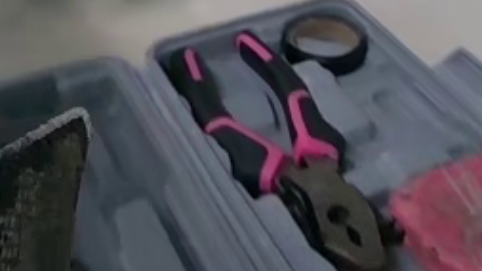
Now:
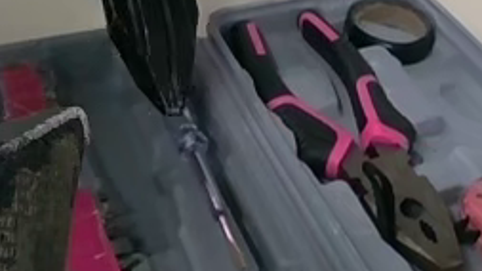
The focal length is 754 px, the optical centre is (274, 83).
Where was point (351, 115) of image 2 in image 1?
[286, 130]
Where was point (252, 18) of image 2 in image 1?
[189, 45]
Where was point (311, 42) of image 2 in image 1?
[249, 63]
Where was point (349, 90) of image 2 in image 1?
[284, 106]
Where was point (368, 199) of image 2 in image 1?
[298, 210]
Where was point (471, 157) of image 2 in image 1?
[398, 160]
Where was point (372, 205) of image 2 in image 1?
[301, 215]
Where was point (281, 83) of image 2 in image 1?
[220, 105]
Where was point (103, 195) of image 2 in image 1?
hidden
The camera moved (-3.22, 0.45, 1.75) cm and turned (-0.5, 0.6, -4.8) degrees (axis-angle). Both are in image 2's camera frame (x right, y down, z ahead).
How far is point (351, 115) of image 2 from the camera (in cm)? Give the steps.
Same point in image 1: (286, 130)
Lens distortion: small
Without the rotation = (286, 130) rotated by (0.5, -0.6, 4.8) degrees = (274, 124)
Disparity in x = 274 - 351 = -77 px
Pixels from centre = 274 - 274 = 0 px
Depth = (focal length * move right - pixels from centre * move ahead) / disparity = (754 * (-3.22) - 0 * 1.75) / (-77) = (-2427.88 - 0) / (-77) = -2427.88 / (-77) = 31.5 cm
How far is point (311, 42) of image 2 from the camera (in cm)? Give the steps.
Same point in image 1: (249, 63)
Lens distortion: small
Without the rotation = (249, 63) rotated by (0.5, -0.6, 4.8) degrees = (243, 54)
Disparity in x = 243 - 311 = -68 px
Pixels from centre = 243 - 274 = -31 px
Depth = (focal length * move right - pixels from centre * move ahead) / disparity = (754 * (-3.22) - (-31) * 1.75) / (-68) = (-2427.88 - (-54.25)) / (-68) = -2373.63 / (-68) = 34.9 cm
